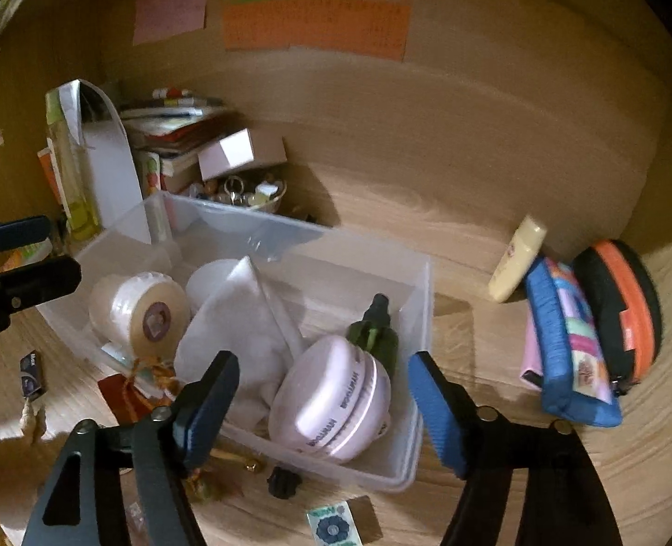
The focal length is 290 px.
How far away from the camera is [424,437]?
17.3cm

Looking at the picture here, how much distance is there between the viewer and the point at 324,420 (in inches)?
3.90

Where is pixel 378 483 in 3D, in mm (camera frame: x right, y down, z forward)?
(18, 84, 92)

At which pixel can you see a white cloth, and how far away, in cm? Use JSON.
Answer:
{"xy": [238, 328], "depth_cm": 14.7}

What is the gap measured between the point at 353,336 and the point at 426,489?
0.123 metres

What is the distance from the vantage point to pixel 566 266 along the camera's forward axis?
252mm

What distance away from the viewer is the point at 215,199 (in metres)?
0.268

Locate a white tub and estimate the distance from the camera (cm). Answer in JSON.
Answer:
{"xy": [141, 310], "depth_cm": 14.6}

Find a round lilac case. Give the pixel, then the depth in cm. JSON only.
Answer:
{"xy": [331, 402], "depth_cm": 10.1}

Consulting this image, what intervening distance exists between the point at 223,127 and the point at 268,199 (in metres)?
0.115

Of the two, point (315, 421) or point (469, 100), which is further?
point (469, 100)

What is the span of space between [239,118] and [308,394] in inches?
12.60

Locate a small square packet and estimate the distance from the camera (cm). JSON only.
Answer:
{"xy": [336, 530], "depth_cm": 11.3}

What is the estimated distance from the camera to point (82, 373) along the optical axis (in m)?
0.159

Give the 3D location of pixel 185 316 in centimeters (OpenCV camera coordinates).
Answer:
(-11.0, 3.2, 18.9)

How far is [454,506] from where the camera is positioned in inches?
5.24

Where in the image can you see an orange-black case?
[623, 310]

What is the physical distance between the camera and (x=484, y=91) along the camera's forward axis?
0.682ft

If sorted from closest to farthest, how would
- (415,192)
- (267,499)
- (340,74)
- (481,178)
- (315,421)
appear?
(315,421) → (267,499) → (340,74) → (481,178) → (415,192)

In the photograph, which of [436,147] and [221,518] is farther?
[436,147]

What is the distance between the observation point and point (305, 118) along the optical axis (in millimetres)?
281

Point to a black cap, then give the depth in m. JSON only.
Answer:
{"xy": [285, 481], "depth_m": 0.132}

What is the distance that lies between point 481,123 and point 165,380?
31.8 centimetres
